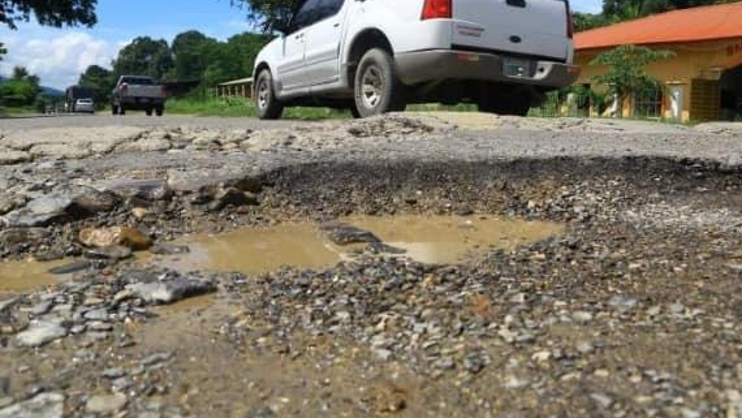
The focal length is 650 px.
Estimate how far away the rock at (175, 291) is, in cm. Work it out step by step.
Edges: (132, 294), (213, 284)
Real size ≈ 30.4 cm
Size in pixels = √((213 - 132)² + (294 - 284)²) = 82 px
Distance = focal length × real size / size in pixels = 650 × 30.4 / 82 = 241.0 cm
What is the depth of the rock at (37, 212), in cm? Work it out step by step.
Edges: (3, 226), (71, 198)
Real size ≈ 37.8 cm
Size in pixels = √((71 - 3)² + (226 - 198)²) = 74 px
Distance = focal length × real size / size in pixels = 650 × 37.8 / 74 = 332.0 cm
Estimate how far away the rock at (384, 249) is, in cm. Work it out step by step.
Edges: (367, 247), (406, 250)
Real size ≈ 18.1 cm
Size in pixels = √((406 - 367)² + (250 - 247)²) = 39 px
Distance = focal length × real size / size in pixels = 650 × 18.1 / 39 = 301.7 cm
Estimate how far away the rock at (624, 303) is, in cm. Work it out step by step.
Edges: (607, 302), (636, 305)
Real size ≈ 9.4 cm
Size in pixels = √((636 - 607)² + (305 - 302)²) = 29 px
Distance = focal length × real size / size in pixels = 650 × 9.4 / 29 = 210.7 cm
